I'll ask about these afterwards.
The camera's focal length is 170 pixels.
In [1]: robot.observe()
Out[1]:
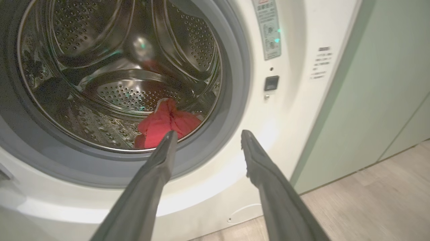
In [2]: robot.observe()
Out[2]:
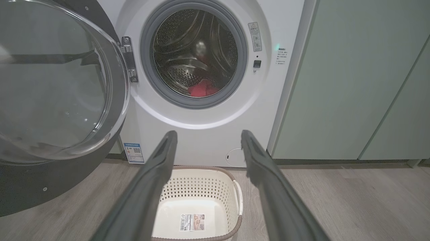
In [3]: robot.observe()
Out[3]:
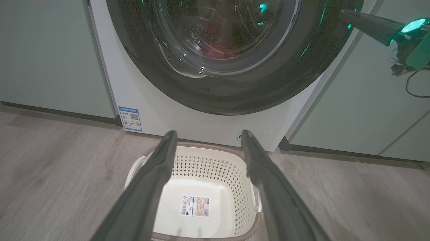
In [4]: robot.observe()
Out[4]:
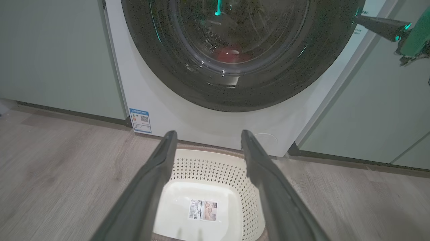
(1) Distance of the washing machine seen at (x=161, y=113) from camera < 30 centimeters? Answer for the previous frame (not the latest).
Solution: no
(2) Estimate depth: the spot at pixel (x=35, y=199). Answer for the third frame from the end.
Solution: 28.9 centimeters
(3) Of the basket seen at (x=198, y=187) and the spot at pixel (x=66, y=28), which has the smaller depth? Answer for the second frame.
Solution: the spot at pixel (x=66, y=28)
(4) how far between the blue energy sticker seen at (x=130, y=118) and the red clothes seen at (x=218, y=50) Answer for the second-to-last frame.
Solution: 41.0 centimeters
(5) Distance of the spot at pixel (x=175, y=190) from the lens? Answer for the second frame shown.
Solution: 62.1 centimeters
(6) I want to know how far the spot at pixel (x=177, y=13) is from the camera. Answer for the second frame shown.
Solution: 47.1 centimeters
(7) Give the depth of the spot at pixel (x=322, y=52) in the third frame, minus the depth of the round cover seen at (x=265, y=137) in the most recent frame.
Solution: -24.0 centimeters
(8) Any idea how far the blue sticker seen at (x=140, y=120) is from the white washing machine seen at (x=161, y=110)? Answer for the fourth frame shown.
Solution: 11.0 centimeters
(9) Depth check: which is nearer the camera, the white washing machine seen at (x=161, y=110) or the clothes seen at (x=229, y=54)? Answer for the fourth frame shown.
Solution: the clothes
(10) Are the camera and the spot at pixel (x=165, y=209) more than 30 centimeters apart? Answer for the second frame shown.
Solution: yes
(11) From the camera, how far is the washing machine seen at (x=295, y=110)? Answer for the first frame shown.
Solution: 27.5 centimeters
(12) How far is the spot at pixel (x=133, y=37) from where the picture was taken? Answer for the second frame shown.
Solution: 49.4 centimeters
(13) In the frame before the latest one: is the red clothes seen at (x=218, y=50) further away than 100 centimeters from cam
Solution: no
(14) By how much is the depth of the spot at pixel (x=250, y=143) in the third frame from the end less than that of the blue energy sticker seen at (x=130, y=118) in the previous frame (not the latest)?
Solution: 52.5 centimeters
